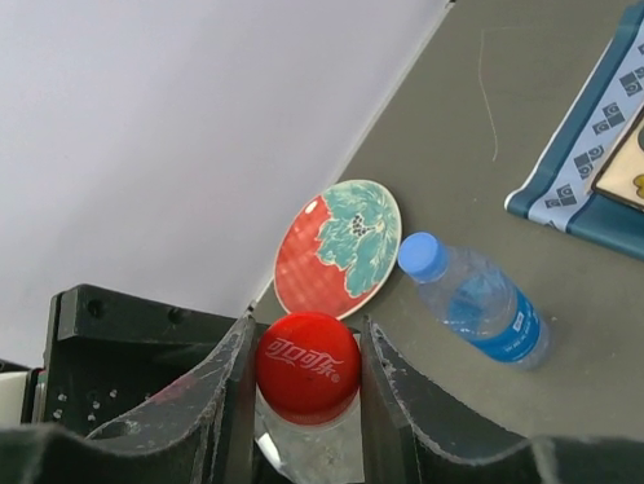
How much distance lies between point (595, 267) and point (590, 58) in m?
0.274

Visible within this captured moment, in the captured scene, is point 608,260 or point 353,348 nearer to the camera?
point 353,348

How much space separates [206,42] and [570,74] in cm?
46.8

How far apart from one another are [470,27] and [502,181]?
0.296 meters

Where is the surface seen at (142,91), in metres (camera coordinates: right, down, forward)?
(-0.233, -0.196, 0.666)

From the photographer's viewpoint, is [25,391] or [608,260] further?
[608,260]

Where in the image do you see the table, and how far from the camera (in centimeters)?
(493, 140), 64.4 centimeters

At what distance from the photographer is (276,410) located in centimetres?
12.2

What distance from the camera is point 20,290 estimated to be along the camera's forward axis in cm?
66.2

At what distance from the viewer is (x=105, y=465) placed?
0.038 meters

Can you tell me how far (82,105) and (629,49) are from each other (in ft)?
2.130

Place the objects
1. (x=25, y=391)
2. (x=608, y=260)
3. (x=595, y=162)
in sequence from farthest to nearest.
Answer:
(x=595, y=162)
(x=608, y=260)
(x=25, y=391)

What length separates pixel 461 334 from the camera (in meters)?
0.430

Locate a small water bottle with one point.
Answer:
(488, 312)

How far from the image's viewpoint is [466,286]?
379 millimetres

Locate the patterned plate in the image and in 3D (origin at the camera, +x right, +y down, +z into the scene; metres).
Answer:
[339,246], at (0.025, 0.007, 0.719)

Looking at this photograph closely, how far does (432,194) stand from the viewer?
0.667 meters

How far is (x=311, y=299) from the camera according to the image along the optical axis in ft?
2.296

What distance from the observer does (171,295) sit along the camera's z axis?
0.785 meters

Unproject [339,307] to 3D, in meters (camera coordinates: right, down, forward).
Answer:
(0.023, 0.085, 0.659)

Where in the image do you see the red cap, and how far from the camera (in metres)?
(308, 359), 0.124 metres
